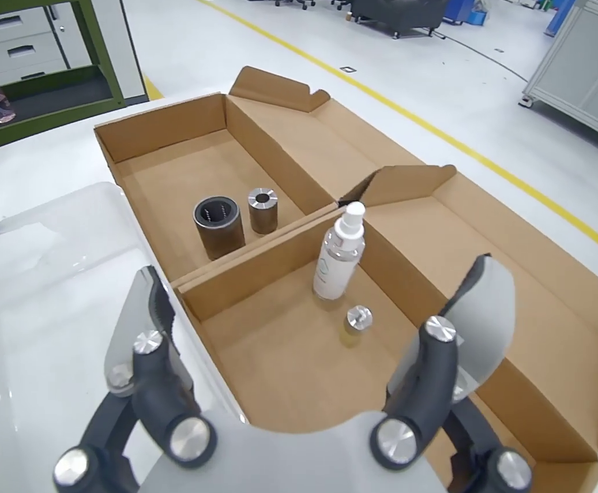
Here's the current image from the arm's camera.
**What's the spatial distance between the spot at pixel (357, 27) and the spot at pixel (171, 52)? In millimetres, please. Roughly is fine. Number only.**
2323

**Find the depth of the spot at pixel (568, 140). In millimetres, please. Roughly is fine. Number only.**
2054

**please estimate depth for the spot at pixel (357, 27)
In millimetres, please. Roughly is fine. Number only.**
3318

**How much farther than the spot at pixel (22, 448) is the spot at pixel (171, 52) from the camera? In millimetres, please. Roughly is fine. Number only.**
2069

